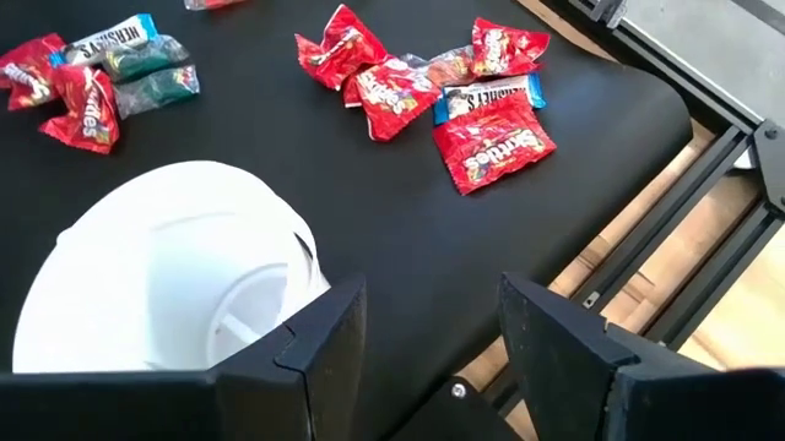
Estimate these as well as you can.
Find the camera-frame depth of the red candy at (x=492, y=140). 319 millimetres
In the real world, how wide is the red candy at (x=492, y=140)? 81 millimetres
